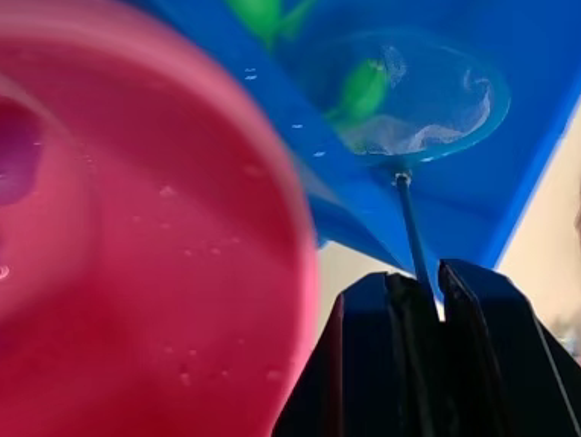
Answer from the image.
> Find the distance between the green fish at (362, 90) and the camera.
about 7.7 inches
> I need to know if point (262, 267) is closer than 10 inches to the camera. True or false?
true
> Point (574, 96) — depth?
about 8.7 inches
> Guess how far point (516, 306) is from the lens.
about 2.7 inches
> How far off is point (327, 344) from whoever took this picture?
about 2.7 inches
> Measure the straight-line distance from point (574, 96) to the green fish at (362, 90).
about 3.5 inches
